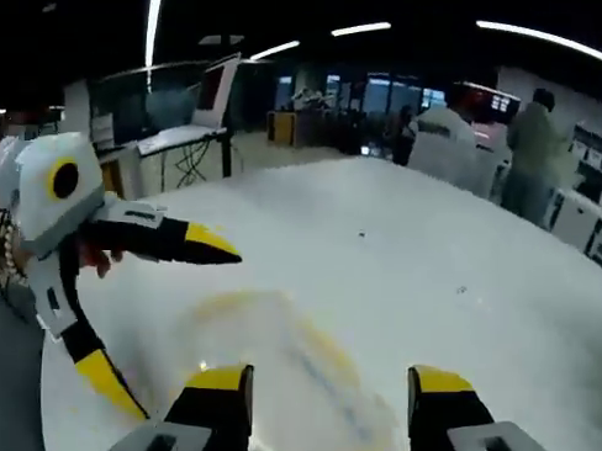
Distance from camera to point [121, 319]: does it exceed 500 mm?
1) Yes
2) No
-> 2)
Could you check if the container at [290, 386] is closer to the camera than 140 mm?
1) Yes
2) No
-> 2)
Which is nearer to the camera, would you say: point [325, 96] or point [238, 184]?
1) point [325, 96]
2) point [238, 184]
-> 2)
What's the z-distance of point [246, 330] from the camera?
1) 1308 mm
2) 275 mm
3) 126 mm
4) 600 mm
-> 2)
